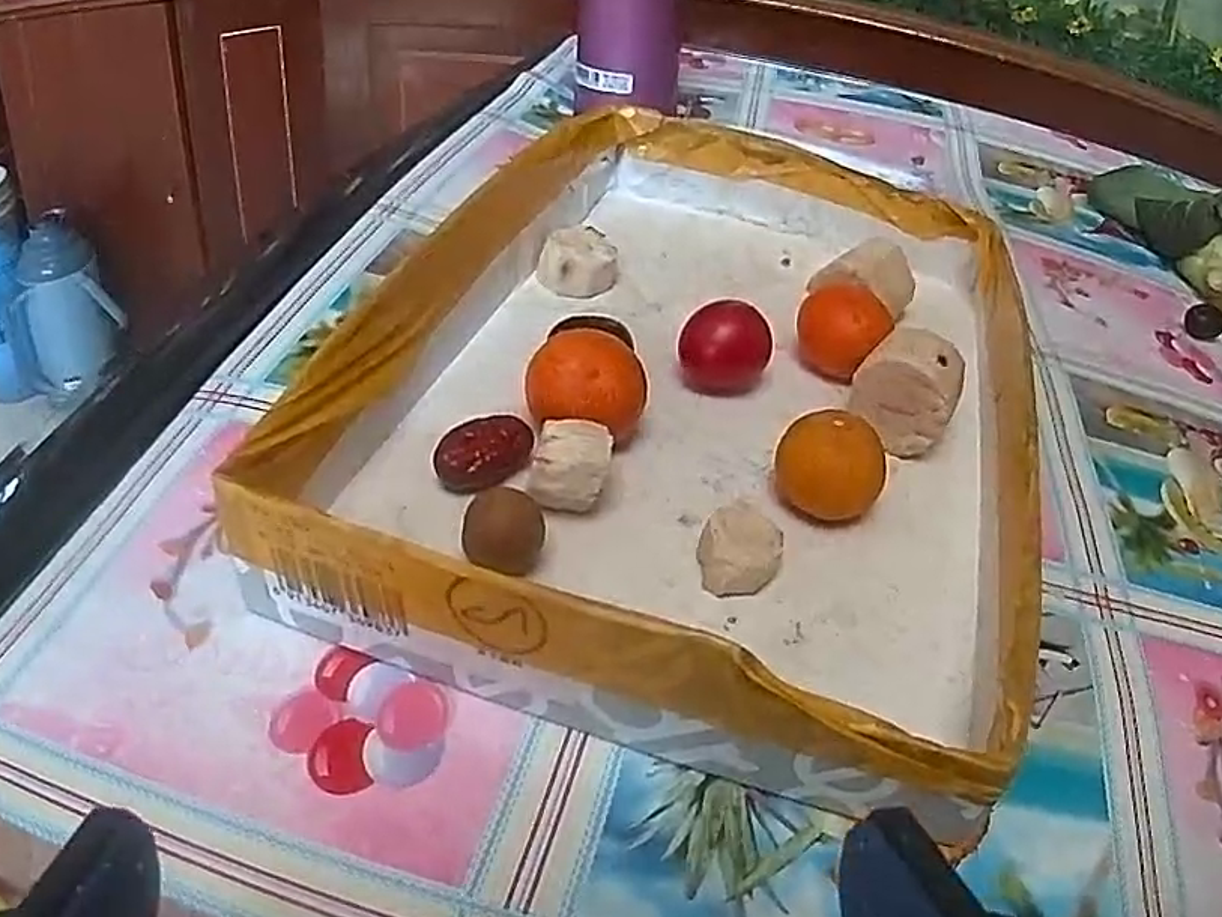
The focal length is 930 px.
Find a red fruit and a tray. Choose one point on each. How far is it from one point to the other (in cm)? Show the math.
Red fruit: pixel (726, 345), depth: about 28.8 cm
Tray: pixel (629, 639), depth: about 17.3 cm
Difference in the image plane: about 9.9 cm
Depth difference = 28.8 - 17.3 = 11.5 cm
Total distance = sqrt(difference in the image plane^2 + depth difference^2) = sqrt(9.9^2 + 11.5^2) = 15.2 cm
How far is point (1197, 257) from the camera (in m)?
0.407
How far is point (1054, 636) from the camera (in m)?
0.226
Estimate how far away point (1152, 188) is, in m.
0.443
